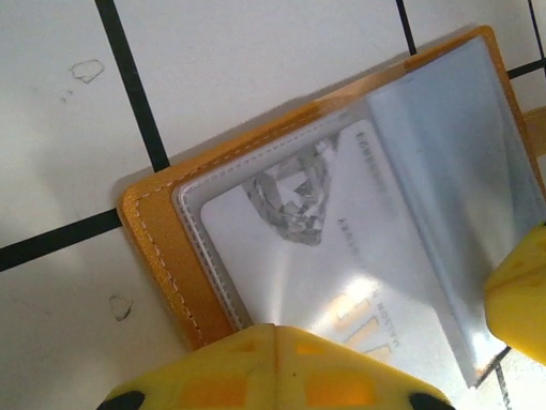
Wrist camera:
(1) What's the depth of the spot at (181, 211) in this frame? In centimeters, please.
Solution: 8.8cm
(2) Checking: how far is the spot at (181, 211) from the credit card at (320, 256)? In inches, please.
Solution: 1.4in
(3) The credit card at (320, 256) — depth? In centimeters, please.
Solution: 10.4cm
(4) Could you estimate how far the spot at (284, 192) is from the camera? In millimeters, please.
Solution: 99mm
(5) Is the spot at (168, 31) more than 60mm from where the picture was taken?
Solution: Yes
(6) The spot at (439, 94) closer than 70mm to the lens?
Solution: No
